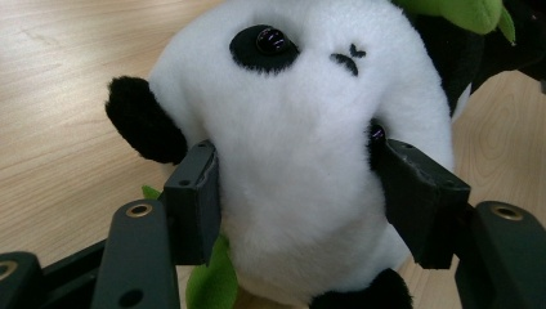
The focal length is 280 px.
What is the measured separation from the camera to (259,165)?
93 mm

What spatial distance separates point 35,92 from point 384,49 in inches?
8.13

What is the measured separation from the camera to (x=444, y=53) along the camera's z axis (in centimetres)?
11.6

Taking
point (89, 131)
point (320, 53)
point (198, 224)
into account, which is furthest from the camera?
point (89, 131)

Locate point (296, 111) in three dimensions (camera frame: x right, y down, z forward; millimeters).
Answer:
(7, -14, 87)

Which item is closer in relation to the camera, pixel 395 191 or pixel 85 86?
pixel 395 191

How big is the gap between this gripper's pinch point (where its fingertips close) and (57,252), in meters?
0.115

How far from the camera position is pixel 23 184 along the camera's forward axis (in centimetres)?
13.9

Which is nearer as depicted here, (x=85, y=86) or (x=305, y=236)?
(x=305, y=236)

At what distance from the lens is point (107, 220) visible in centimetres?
13.8

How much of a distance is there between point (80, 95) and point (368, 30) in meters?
0.184

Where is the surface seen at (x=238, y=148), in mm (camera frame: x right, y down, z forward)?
(-11, -2, 91)

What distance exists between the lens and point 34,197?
0.136 metres

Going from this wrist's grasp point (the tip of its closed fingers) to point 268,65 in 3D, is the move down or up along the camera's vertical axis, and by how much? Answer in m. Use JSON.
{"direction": "up", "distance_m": 0.031}

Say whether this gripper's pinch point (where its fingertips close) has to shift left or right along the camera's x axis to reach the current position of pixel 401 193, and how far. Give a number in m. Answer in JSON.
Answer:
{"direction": "right", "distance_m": 0.023}

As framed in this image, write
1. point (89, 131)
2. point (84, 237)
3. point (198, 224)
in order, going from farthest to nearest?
point (89, 131)
point (84, 237)
point (198, 224)

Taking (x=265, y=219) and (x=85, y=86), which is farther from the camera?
(x=85, y=86)

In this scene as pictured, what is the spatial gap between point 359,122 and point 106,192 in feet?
0.440

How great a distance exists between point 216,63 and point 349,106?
0.153 feet

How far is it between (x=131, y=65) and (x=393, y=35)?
0.641ft

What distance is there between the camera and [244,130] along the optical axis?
9.3cm

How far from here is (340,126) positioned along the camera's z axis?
0.084m

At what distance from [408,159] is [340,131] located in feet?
0.068

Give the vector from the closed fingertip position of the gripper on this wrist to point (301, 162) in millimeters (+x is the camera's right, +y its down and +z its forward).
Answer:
(-1, 1, -23)

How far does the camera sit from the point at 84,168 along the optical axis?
15.3cm

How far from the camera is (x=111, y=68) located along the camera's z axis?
0.207 meters

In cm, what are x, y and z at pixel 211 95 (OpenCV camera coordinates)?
(-2.1, -2.0, 9.6)
